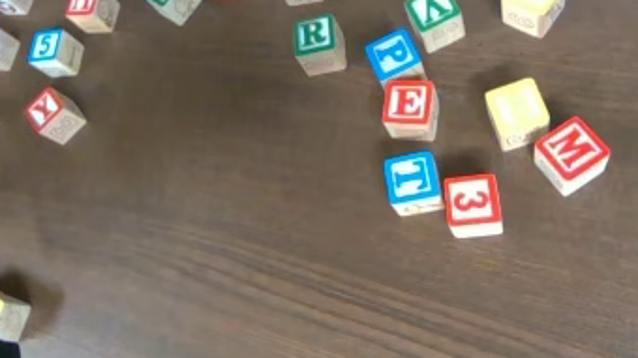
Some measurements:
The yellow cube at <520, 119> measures 1.3 inches across.
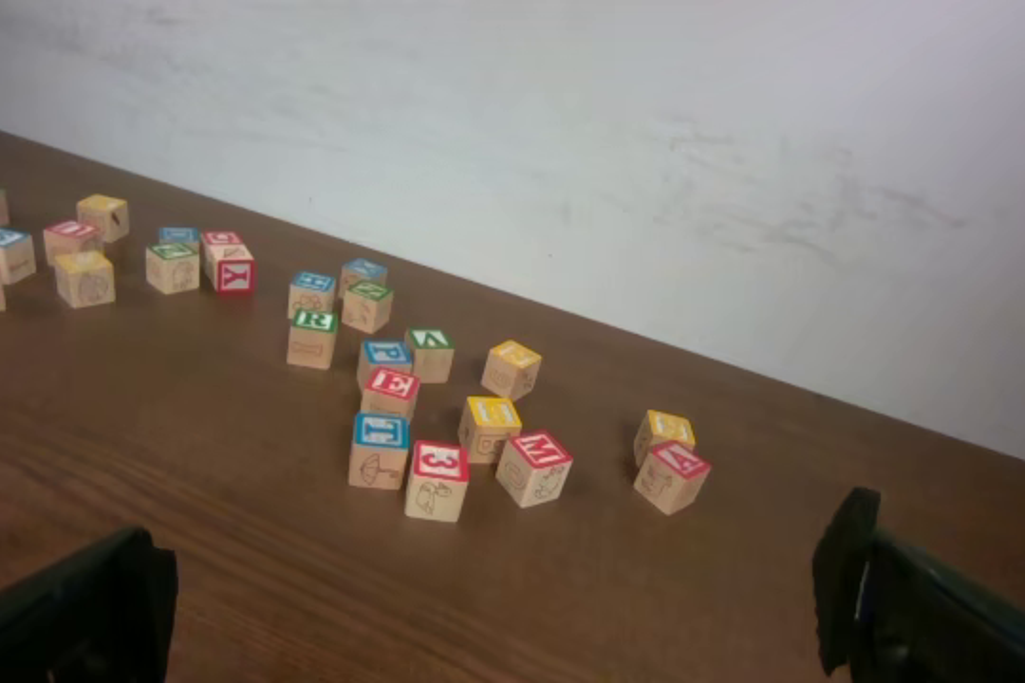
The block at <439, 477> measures 1.2 inches across.
